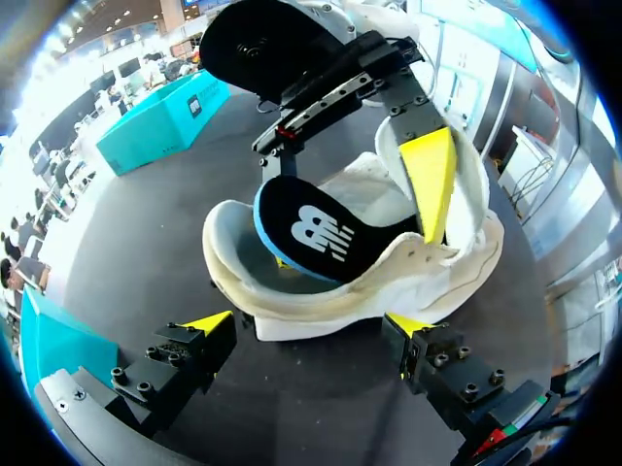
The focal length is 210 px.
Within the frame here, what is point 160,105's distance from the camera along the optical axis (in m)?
0.26

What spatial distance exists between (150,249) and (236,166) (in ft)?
0.64

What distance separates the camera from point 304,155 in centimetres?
31.2

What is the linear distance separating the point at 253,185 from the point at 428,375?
0.29 metres

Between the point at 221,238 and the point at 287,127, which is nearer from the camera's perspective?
the point at 221,238

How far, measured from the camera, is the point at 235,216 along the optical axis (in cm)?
11.1

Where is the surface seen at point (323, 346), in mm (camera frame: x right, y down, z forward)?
(13, 99, 169)

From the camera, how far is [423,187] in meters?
0.08

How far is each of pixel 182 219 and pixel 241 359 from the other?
21.3 centimetres

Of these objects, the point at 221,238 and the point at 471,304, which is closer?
the point at 221,238

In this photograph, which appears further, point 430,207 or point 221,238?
point 221,238

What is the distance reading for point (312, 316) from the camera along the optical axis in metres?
0.11

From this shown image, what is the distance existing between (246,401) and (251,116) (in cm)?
54.0

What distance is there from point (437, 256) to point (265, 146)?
5.47 inches

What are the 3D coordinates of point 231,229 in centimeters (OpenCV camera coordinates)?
(-4.2, -0.4, 10.6)

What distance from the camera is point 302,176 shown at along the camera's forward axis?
0.29m

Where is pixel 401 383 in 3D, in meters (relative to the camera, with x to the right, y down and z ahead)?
(0.086, 0.135, 0.140)

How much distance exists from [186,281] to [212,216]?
0.16 meters

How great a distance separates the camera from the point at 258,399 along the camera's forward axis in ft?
0.47

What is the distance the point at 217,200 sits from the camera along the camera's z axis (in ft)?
0.90

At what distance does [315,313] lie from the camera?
0.362 ft

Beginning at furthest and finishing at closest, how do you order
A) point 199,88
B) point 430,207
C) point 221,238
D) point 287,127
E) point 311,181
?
1. point 199,88
2. point 311,181
3. point 287,127
4. point 221,238
5. point 430,207

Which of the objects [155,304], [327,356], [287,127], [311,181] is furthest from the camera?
[311,181]
